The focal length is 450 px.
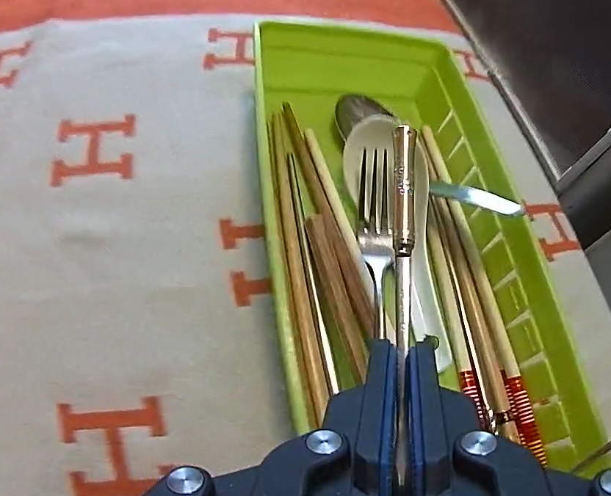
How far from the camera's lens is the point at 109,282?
0.19 meters

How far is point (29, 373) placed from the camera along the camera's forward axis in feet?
0.53

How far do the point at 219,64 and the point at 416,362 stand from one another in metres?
0.23

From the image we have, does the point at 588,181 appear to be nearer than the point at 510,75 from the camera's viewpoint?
Yes

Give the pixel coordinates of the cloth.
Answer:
[13, 212]

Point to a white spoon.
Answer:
(360, 146)

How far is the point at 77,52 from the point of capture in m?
0.25

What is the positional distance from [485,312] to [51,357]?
7.84 inches

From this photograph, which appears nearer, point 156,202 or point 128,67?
point 156,202

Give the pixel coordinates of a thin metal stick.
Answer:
[402,205]

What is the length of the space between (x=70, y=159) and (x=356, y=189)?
5.97 inches

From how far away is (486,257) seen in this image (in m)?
0.21

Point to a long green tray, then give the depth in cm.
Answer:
(552,356), 16.8 cm

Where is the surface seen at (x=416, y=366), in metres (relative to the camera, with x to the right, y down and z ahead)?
(0.026, 0.028, 0.103)

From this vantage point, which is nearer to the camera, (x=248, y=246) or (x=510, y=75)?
(x=248, y=246)

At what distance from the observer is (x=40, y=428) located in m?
0.15

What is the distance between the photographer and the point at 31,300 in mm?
176

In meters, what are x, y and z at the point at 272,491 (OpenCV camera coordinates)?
(-0.007, 0.040, 0.068)

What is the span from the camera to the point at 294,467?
0.07m

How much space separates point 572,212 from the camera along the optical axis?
60.9 cm
